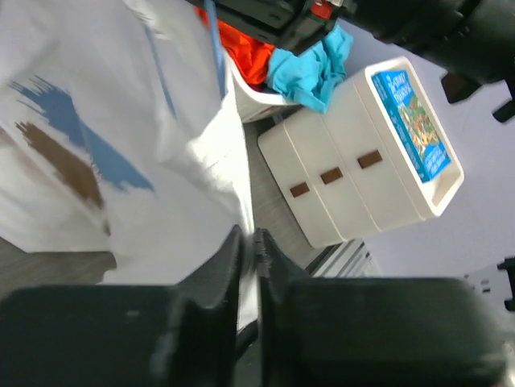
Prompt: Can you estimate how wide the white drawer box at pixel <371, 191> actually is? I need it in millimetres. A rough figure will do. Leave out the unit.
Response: 333

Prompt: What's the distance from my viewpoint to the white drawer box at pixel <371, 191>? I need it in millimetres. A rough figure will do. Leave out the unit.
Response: 549

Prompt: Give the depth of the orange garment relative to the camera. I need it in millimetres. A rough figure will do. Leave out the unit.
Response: 478

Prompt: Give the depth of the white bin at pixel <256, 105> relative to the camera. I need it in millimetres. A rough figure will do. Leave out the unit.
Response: 494

